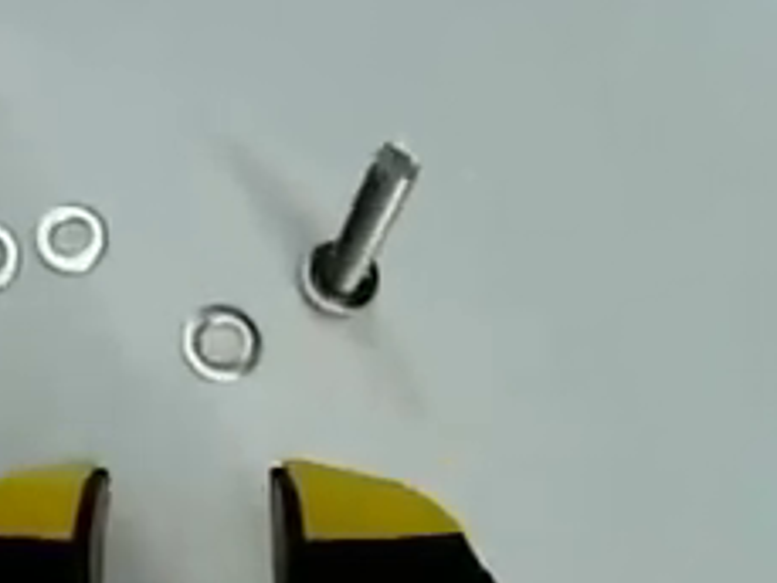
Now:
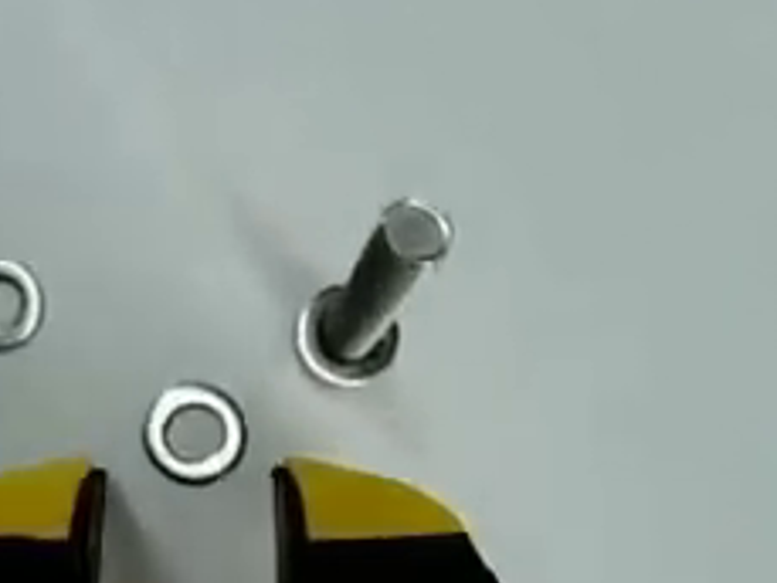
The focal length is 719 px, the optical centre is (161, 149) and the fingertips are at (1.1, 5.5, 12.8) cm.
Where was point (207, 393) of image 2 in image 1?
[230, 315]
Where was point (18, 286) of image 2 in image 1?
[87, 226]
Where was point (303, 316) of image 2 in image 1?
[306, 264]
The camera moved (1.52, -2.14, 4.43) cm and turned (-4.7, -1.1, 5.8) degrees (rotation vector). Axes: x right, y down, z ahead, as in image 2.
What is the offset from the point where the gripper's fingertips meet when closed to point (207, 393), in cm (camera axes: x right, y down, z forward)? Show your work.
Match in image 1: (230, 315)
Lens distortion: small
Without the rotation = (230, 315) rotated by (4.7, 1.1, -5.8) degrees = (256, 246)
Disparity in y = 246 - 393 = -147 px
Pixels from centre = 246 - 149 = 97 px
Depth = (focal length * move down - pixels from centre * move ahead) / disparity = (719 * (-2.14) - 97 * 4.43) / (-147) = (-1538.66 - 429.71) / (-147) = -1968.37 / (-147) = 13.4 cm
Right of the camera ≈ 0.9 cm
Down from the camera ≈ 4.8 cm
From the fingertips = (right, down, depth) - fingertips = (0.9, 4.8, 13.4) - (1.1, 5.5, 12.8) = (-0.2, -0.7, 0.6) cm
Between the fingers? maybe
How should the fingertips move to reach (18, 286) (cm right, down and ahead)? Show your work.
Match in image 1: (87, 226)
Lens distortion: small
Without the rotation = (87, 226) rotated by (4.7, 1.1, -5.8) degrees = (106, 173)
Disparity in y = 173 - 286 = -113 px
Pixels from centre = 173 - 149 = 24 px
Depth = (focal length * move down - pixels from centre * move ahead) / disparity = (719 * (-2.14) - 24 * 4.43) / (-113) = (-1538.66 - 106.32) / (-113) = -1644.98 / (-113) = 14.6 cm
Right of the camera ≈ -3.0 cm
Down from the camera ≈ 2.9 cm
From the fingertips = (right, down, depth) - fingertips = (-3.0, 2.9, 14.6) - (1.1, 5.5, 12.8) = (-4.1, -2.6, 1.8) cm
Between the fingers? no
